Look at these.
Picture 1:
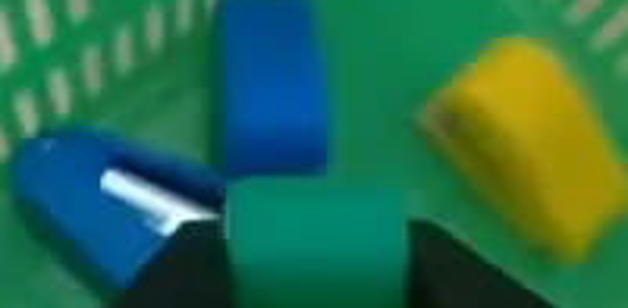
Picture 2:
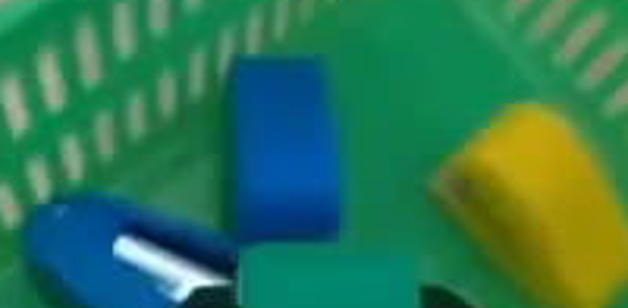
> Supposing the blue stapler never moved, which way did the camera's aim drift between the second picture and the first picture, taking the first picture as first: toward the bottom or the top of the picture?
the top
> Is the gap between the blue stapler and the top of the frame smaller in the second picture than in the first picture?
no
